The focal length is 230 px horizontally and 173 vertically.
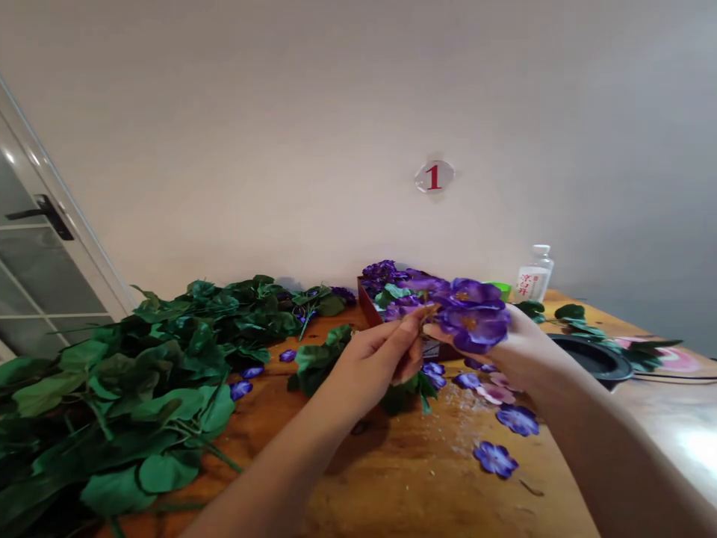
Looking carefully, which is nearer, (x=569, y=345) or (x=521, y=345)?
(x=521, y=345)

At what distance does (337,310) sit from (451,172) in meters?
0.567

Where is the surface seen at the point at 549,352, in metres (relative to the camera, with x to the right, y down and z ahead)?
(0.133, 0.078, 0.169)

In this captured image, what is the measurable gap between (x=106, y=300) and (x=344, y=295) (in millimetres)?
877

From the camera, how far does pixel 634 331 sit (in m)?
0.559

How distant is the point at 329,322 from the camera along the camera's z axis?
647 mm

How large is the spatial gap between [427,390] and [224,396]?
1.037 ft

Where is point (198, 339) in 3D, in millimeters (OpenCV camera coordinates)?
(-293, 172, 414)

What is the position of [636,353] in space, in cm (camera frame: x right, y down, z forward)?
(52.4, 21.2, 46.7)

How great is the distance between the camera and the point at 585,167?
631mm

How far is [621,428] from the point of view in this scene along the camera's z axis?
0.510 ft

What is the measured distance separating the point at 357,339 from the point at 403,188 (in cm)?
58.1

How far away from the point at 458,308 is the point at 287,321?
1.617 feet

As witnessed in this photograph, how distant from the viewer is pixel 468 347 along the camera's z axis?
151 mm

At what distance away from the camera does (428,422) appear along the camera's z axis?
12.94 inches

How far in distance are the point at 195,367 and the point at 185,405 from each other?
7.6 cm

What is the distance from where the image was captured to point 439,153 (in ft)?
1.960

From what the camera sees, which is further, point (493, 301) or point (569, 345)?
point (569, 345)

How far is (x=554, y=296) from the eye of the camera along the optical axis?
2.359 feet

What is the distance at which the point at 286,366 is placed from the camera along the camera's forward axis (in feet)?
1.526
